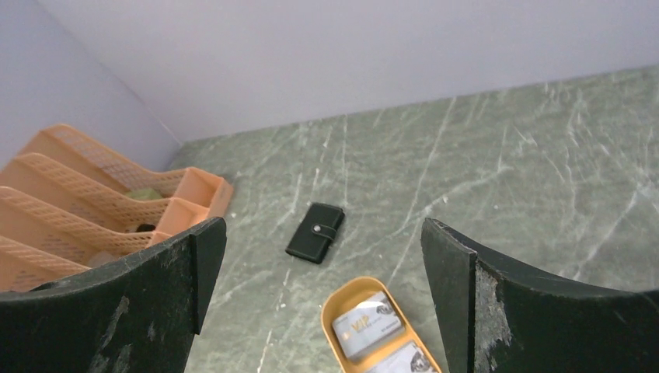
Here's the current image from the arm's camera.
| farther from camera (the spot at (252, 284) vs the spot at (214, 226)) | The spot at (252, 284) |
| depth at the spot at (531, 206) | 49cm |
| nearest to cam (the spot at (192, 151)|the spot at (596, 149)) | The spot at (596, 149) |
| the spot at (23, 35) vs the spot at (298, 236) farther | The spot at (23, 35) |
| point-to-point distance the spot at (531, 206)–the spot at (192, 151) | 85cm |
